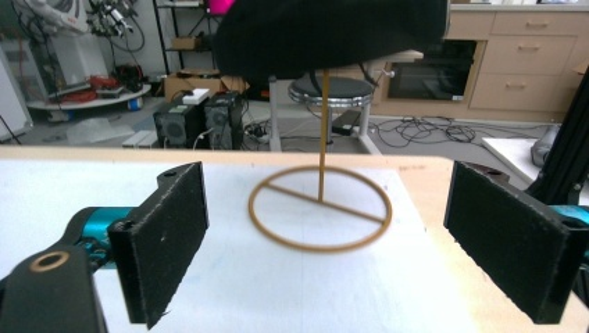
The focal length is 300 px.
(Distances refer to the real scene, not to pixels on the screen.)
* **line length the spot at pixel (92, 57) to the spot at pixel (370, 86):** 2.54m
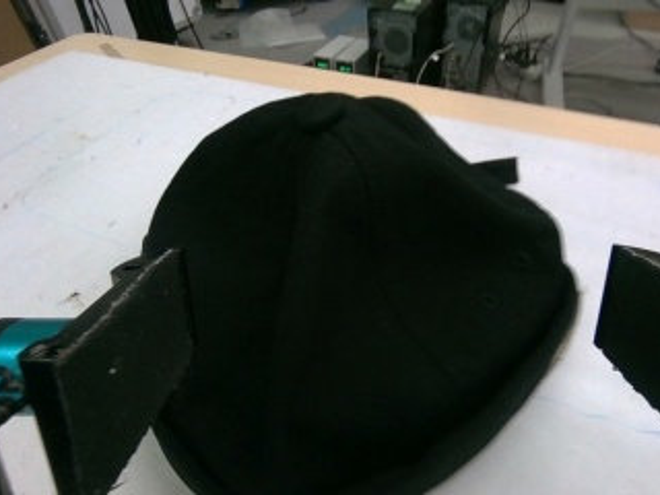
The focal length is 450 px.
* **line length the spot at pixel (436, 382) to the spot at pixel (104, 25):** 1.29m
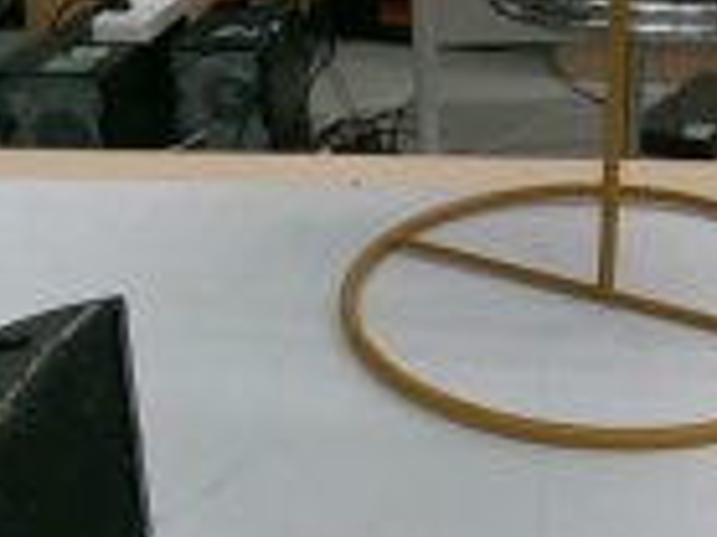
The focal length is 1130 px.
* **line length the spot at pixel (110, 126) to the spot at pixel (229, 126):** 0.21m
